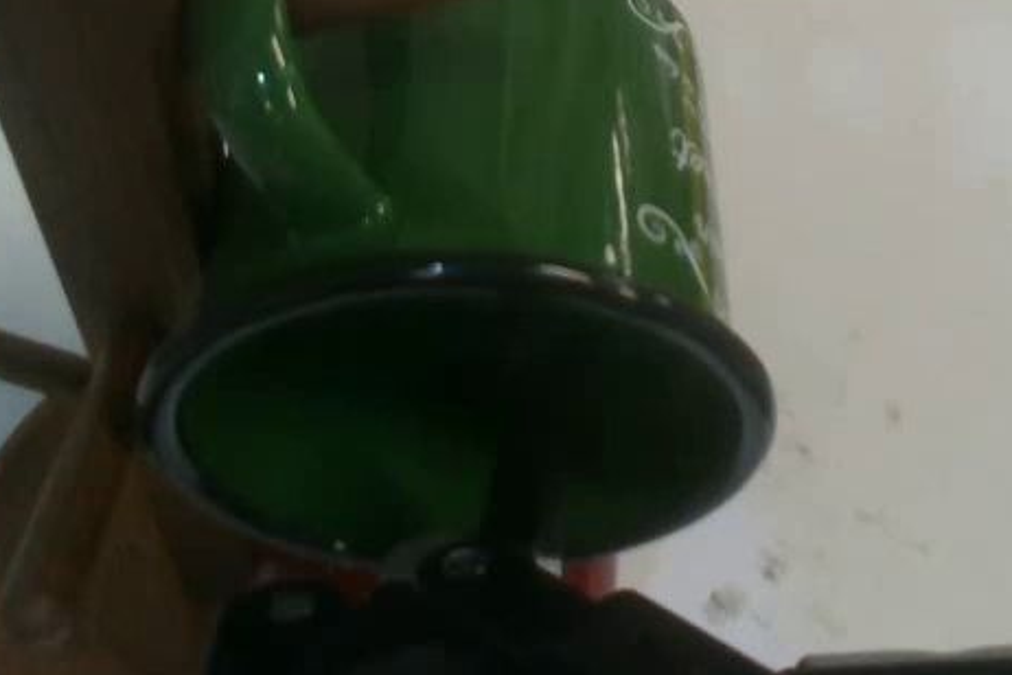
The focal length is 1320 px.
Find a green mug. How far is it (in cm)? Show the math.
Position in the image: (537, 152)
Edges: (218, 201), (718, 259)
Size in the image = sqrt((718 - 218)^2 + (259 - 201)^2) = 503 px
True size ≈ 7.3 cm
Depth = focal length * true size / size in the image = 1320 * 7.3 / 503 = 19.2 cm
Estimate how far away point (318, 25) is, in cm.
16.5
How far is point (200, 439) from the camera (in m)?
0.197
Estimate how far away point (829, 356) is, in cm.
47.0
